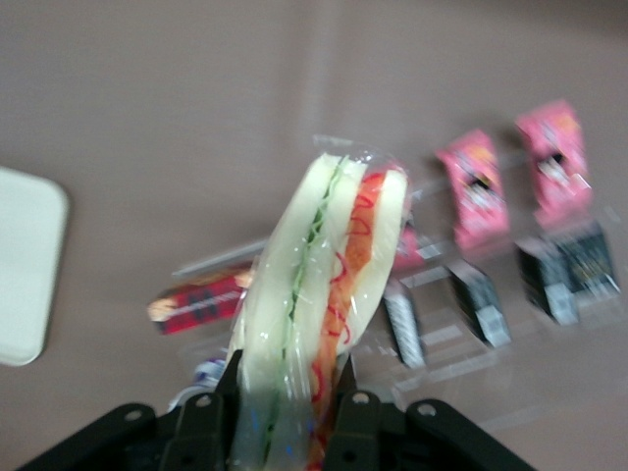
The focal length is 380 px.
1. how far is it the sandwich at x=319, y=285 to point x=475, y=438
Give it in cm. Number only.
6.9
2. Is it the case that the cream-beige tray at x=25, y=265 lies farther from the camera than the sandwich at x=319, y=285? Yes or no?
yes
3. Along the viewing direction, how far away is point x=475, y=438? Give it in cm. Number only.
8.9
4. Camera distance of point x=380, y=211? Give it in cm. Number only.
15.7
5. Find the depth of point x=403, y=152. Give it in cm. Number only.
49.1
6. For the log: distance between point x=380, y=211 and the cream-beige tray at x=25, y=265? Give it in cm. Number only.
56.2
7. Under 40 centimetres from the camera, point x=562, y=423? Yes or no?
no
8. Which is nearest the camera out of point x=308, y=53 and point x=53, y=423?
point x=308, y=53
